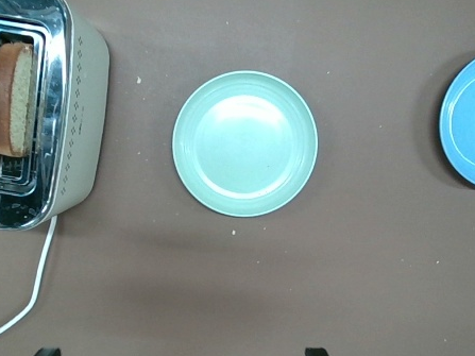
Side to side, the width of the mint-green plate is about 201 millimeters.
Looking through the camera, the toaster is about 450 millimeters away.
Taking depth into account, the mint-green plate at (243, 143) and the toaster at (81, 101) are 232 millimeters apart.
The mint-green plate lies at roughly 582 millimeters from the camera.
